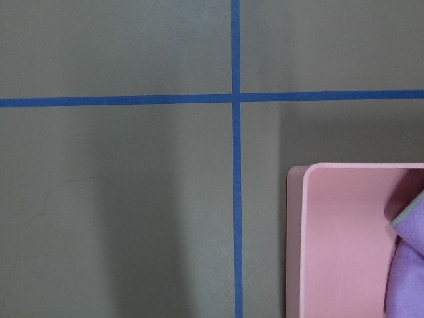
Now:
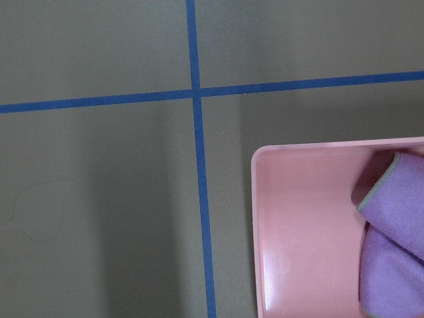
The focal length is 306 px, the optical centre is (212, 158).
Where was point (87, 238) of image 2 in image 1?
[119, 237]
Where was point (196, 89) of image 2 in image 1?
[236, 93]
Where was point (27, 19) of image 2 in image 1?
[65, 10]
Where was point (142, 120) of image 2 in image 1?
[179, 122]
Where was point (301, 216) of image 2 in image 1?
[333, 227]
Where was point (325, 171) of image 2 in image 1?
[361, 184]
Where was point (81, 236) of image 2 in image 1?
[112, 234]
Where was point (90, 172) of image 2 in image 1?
[124, 172]
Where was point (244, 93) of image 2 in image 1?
[285, 100]
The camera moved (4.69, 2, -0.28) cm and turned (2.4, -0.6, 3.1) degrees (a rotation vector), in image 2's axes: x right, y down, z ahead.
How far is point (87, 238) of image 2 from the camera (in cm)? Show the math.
Same point in image 1: (119, 237)
Lens distortion: small
Corrected for the turn = (119, 237) rotated by (-2.4, 0.6, -3.1) degrees = (126, 255)
Disparity in x = 126 − 87 = 39 px
Pixels from centre = 126 − 212 = -86 px
Depth = (focal length × move right − pixels from centre × move ahead) / disparity = (306 × 4.69 − (-86) × (-0.28)) / 39 = (1435.14 − 24.08) / 39 = 1411.06 / 39 = 36.2 cm
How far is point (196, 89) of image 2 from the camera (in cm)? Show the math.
Same point in image 1: (236, 93)
Lens distortion: small
Corrected for the turn = (236, 93) rotated by (-2.4, 0.6, -3.1) degrees = (236, 105)
Disparity in x = 236 − 196 = 40 px
Pixels from centre = 236 − 212 = 24 px
Depth = (focal length × move right − pixels from centre × move ahead) / disparity = (306 × 4.69 − 24 × (-0.28)) / 40 = (1435.14 − (-6.72)) / 40 = 1441.86 / 40 = 36.0 cm
